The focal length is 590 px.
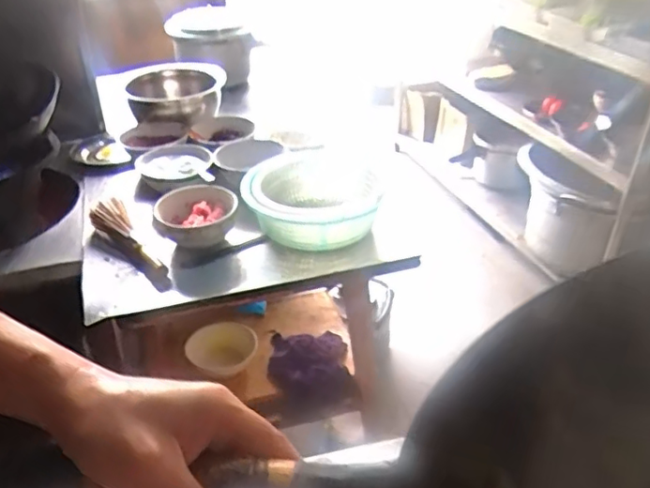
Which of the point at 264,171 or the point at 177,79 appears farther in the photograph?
the point at 177,79

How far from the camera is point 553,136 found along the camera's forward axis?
1750mm

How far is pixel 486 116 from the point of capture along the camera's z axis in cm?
204.1

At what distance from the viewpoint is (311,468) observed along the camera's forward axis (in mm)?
336

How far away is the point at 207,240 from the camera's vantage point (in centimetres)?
105.8

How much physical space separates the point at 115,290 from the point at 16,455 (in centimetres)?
53.3

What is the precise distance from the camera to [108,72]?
1.36m

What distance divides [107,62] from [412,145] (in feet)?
4.98

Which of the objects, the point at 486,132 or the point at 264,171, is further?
the point at 486,132

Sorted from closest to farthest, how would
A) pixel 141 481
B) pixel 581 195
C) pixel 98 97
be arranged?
pixel 141 481 < pixel 98 97 < pixel 581 195

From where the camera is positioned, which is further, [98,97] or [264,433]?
[98,97]

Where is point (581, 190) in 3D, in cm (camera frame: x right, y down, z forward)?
(71.7, -14.7, 172.5)

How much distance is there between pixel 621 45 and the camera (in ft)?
4.92

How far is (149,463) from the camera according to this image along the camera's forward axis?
0.994 ft

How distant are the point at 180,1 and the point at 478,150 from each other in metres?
1.20

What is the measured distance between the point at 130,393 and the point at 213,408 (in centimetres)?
4.7

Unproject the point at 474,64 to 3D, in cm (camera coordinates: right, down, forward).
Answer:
(57.8, -69.8, 239.0)

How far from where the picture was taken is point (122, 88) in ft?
4.45

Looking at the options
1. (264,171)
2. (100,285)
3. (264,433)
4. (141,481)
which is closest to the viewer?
(141,481)

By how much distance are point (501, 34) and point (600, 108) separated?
0.48 m

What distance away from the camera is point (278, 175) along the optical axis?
47.14 inches

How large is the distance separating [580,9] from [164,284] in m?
1.55

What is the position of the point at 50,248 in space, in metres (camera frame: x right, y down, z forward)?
(-0.504, 0.008, 1.063)
